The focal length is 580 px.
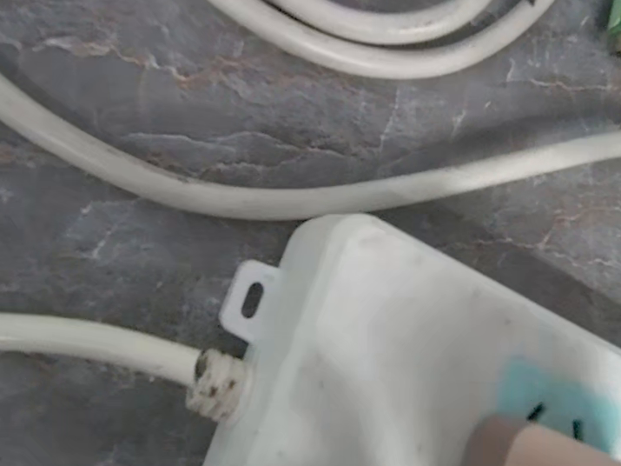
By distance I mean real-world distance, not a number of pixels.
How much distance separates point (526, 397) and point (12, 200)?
0.11 metres

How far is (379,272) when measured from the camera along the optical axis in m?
0.11

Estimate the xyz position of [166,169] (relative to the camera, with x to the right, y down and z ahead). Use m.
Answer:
(-0.031, -0.013, 0.126)

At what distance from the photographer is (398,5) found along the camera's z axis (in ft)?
0.48

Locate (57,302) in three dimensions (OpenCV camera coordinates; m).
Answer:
(-0.051, 0.013, 0.117)

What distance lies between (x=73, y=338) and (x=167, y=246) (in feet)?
0.08

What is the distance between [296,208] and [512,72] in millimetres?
74

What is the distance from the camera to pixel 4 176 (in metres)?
0.11

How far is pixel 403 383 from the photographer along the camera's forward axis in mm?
110

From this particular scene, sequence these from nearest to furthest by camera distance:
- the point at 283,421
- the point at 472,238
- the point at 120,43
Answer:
the point at 283,421 < the point at 120,43 < the point at 472,238

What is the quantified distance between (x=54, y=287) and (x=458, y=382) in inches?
3.22

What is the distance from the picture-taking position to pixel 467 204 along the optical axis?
152 millimetres

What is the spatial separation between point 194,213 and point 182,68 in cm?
3.0

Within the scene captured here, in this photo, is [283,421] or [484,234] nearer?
[283,421]

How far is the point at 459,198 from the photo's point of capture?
15.2 centimetres

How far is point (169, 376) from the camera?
11.7cm

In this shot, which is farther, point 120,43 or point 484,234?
point 484,234

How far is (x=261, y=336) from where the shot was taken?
4.66 inches

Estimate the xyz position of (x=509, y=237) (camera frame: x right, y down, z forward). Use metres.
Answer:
(0.054, 0.001, 0.157)

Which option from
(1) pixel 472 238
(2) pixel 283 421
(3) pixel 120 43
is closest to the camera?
(2) pixel 283 421

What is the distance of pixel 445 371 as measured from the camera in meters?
0.11

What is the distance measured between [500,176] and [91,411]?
10.4 centimetres

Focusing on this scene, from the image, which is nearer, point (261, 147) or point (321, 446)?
point (321, 446)
